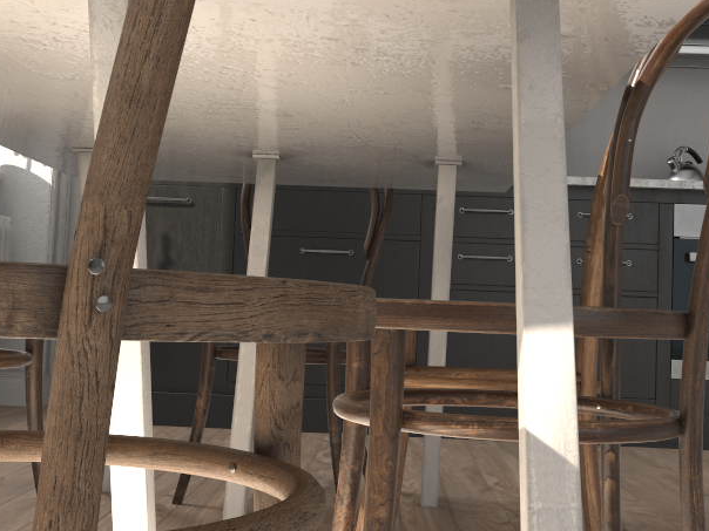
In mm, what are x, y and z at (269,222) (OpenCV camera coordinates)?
(-170, -87, 2075)

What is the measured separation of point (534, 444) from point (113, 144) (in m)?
0.44

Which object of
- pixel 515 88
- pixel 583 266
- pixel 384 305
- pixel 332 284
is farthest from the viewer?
pixel 583 266

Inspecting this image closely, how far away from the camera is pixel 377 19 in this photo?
3.64ft

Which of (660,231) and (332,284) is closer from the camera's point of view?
(332,284)

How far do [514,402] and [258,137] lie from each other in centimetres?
79

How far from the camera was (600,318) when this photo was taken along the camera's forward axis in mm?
990

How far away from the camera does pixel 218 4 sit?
1.07 meters

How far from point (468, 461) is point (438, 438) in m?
0.87

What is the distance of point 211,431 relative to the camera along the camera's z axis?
11.9 ft

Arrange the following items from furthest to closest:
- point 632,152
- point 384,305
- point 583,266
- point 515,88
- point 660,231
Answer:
point 660,231 → point 583,266 → point 632,152 → point 384,305 → point 515,88

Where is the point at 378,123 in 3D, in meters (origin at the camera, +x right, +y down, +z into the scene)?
(0.04, -0.24, 1.73)

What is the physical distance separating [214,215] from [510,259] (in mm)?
1078

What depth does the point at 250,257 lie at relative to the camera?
2.04 metres

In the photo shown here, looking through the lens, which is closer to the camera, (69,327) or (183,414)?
(69,327)

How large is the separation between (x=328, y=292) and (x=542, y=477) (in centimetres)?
29

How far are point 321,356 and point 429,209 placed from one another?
1571 mm

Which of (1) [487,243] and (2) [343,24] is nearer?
(2) [343,24]

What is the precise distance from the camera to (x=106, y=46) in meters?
0.93

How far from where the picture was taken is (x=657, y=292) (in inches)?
146

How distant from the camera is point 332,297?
503 mm

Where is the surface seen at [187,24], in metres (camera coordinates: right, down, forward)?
(-0.06, -0.09, 0.39)

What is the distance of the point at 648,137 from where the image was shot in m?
4.35
